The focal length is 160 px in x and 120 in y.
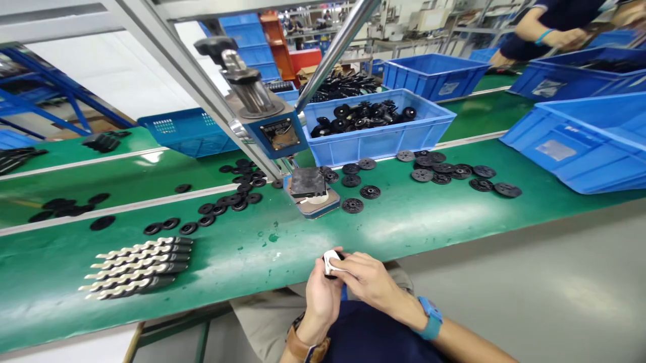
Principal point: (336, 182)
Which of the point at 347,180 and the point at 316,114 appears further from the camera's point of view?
the point at 316,114

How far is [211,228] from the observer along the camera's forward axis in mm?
477

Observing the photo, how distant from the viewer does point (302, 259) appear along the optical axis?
1.298 ft

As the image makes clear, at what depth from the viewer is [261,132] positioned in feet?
0.639

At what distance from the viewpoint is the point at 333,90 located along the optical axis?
2.529ft

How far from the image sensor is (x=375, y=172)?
0.557 m

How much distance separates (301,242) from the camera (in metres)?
0.422

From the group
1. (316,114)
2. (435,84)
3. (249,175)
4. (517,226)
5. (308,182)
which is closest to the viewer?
(308,182)

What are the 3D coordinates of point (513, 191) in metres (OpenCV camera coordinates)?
(0.505, 0.035, 0.458)

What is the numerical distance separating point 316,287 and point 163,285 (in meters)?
0.408

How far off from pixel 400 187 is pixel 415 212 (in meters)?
0.109

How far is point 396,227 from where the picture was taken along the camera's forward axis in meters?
0.429

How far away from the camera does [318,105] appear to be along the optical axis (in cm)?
67.5

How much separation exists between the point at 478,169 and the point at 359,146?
39.8cm

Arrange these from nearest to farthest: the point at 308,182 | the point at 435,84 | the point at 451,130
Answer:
the point at 308,182, the point at 435,84, the point at 451,130

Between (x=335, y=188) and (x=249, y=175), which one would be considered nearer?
(x=335, y=188)

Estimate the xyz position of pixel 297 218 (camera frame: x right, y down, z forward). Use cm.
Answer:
(-11.2, 14.0, 47.1)

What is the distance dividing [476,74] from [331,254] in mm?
1209

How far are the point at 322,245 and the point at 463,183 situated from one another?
0.492 metres

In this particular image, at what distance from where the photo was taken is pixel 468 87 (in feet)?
2.737

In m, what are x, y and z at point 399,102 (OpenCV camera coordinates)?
(0.280, -0.465, 0.705)

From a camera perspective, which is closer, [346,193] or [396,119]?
[346,193]

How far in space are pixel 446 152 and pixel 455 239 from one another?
40.4cm
